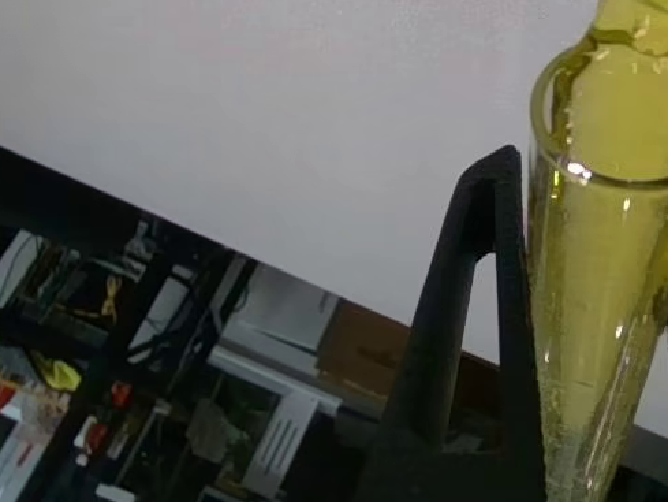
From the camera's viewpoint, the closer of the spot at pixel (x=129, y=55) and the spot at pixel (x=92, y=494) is the spot at pixel (x=129, y=55).
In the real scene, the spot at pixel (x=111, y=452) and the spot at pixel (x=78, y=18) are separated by 2.05 meters, point to point.
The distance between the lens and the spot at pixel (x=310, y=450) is 2.78 meters.
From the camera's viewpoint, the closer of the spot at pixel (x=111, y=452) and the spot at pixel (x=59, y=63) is the spot at pixel (x=59, y=63).
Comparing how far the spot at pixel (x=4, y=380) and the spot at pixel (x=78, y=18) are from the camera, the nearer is the spot at pixel (x=78, y=18).
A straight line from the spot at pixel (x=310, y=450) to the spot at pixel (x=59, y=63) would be 2.52 meters long.
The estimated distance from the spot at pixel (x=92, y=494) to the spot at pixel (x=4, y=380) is 0.48 meters.
